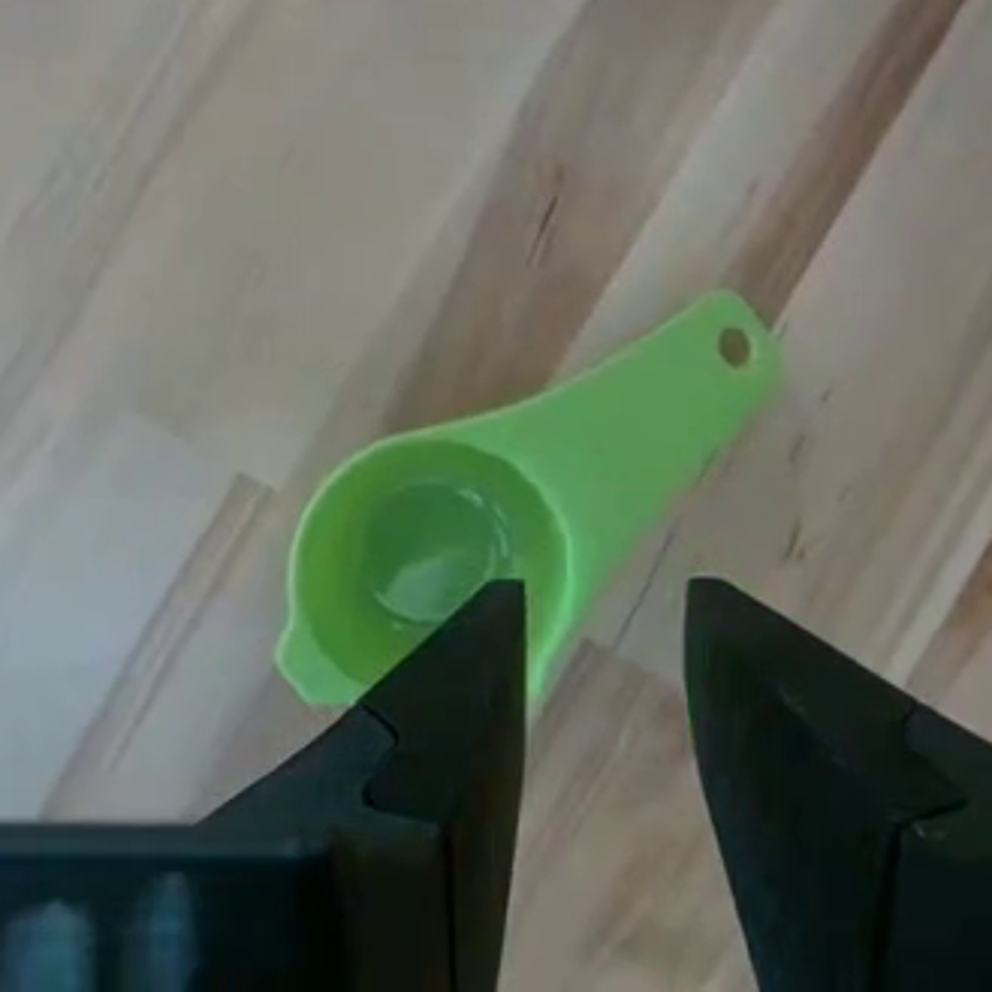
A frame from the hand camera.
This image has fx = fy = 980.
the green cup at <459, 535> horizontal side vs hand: Left.
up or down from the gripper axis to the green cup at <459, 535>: Down.
